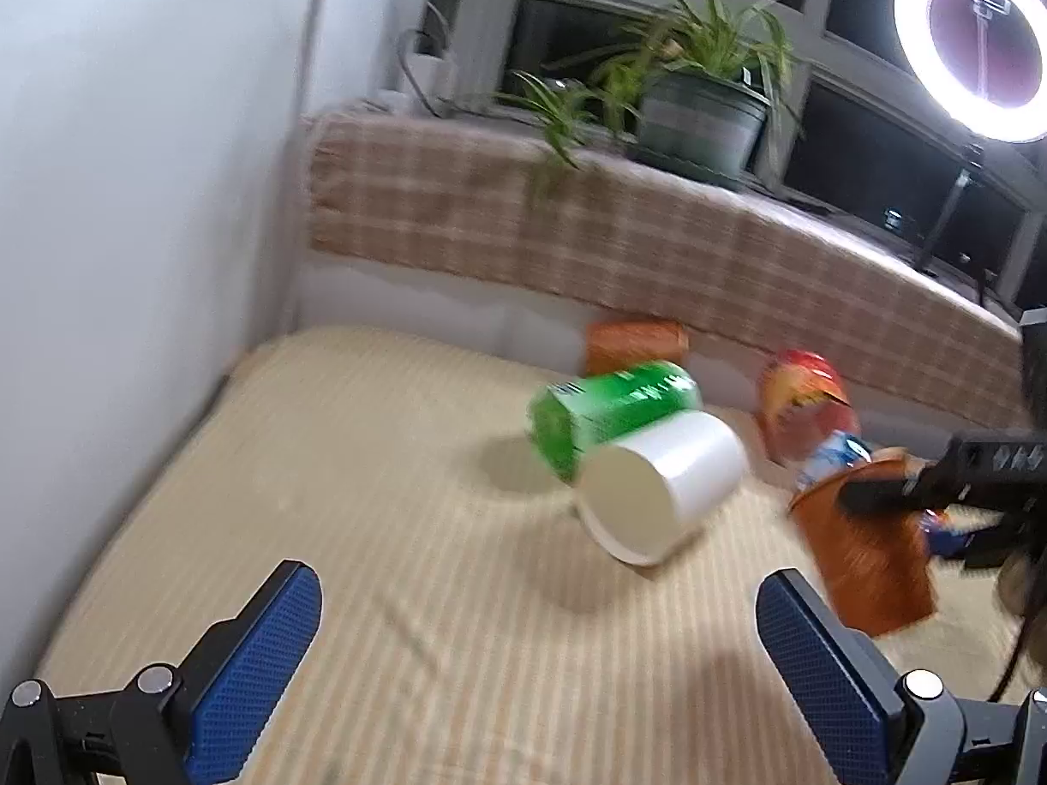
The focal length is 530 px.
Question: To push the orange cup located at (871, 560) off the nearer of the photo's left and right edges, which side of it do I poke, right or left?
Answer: Left

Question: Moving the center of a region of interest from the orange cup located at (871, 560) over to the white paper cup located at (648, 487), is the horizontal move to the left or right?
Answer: Left

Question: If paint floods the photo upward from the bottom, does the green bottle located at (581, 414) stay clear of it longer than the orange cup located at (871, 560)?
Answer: Yes

